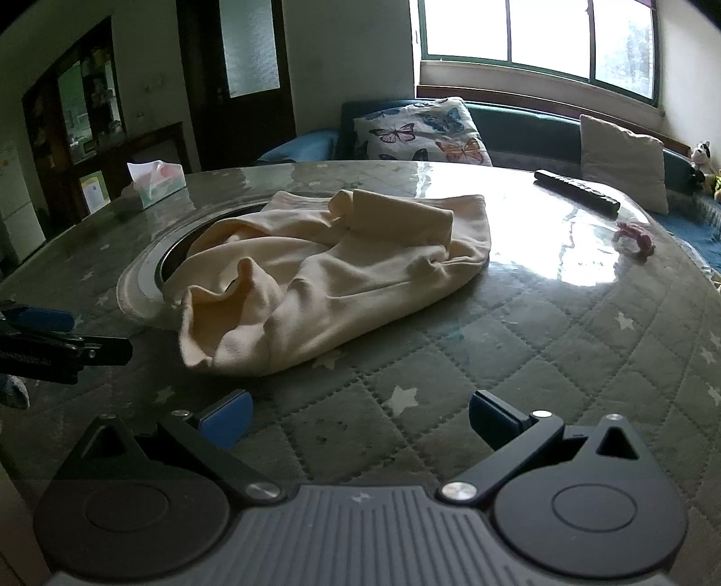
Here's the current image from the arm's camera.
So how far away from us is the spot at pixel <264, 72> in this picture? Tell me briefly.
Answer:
Seen from the camera, the spot at pixel <264, 72> lies at a depth of 1.470 m.
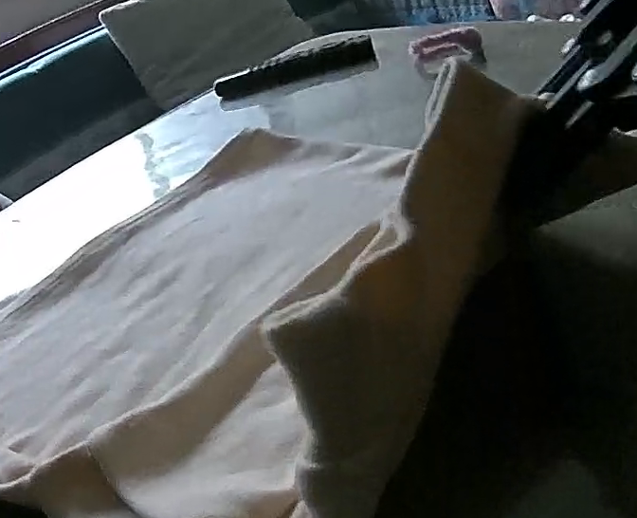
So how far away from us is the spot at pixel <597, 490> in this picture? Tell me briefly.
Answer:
Seen from the camera, the spot at pixel <597, 490> lies at a depth of 0.169 m.
